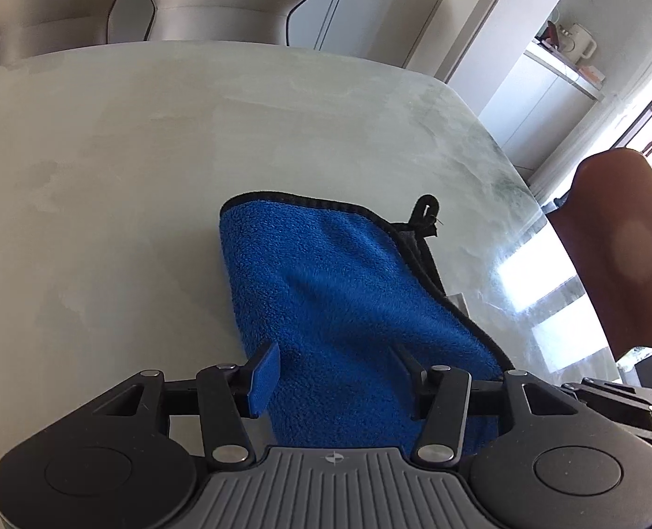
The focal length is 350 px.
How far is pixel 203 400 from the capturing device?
8.1 centimetres

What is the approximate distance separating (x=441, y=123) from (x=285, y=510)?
0.475 m

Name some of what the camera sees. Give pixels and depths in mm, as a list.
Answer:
- blue towel (331, 291): 193 mm
- brown chair (631, 253): 548 mm
- pale marble table (121, 164): 236 mm

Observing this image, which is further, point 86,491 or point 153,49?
point 153,49

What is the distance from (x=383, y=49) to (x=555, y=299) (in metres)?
1.237

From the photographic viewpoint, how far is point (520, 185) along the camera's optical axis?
41.2 centimetres

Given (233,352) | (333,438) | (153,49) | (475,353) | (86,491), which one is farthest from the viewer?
(153,49)

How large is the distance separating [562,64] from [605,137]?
62.9 cm

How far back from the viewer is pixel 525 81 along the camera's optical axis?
1297 mm

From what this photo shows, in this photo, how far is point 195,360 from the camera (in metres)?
0.183

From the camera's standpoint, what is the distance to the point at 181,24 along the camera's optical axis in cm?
72.3

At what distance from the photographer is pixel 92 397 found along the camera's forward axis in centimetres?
15.1

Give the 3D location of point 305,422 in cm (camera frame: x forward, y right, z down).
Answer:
(14.2, -0.9, 6.9)

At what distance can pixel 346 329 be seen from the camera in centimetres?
17.4

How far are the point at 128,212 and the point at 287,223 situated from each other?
0.117 meters

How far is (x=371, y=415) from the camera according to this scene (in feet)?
0.485

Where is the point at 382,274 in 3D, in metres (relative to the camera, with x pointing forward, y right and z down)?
(0.216, 0.035, 0.006)

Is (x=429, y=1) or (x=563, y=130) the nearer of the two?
(x=429, y=1)
